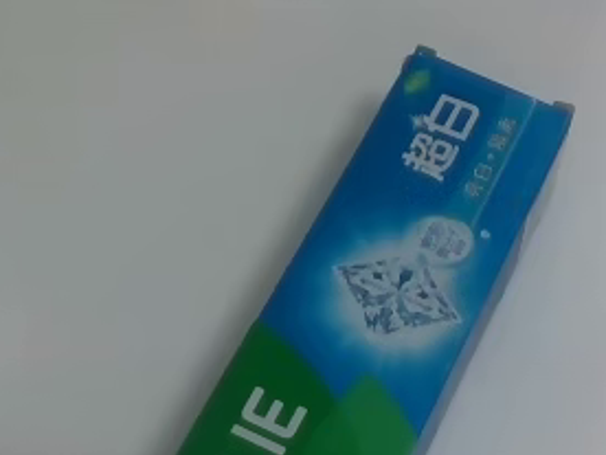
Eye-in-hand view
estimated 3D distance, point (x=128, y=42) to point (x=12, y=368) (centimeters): 14
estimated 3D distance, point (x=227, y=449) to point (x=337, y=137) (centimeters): 14
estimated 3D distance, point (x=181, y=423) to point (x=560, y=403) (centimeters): 11
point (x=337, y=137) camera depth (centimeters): 45
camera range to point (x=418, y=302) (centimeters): 36
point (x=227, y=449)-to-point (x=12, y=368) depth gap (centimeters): 6
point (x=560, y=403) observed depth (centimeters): 39
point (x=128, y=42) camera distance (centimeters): 48
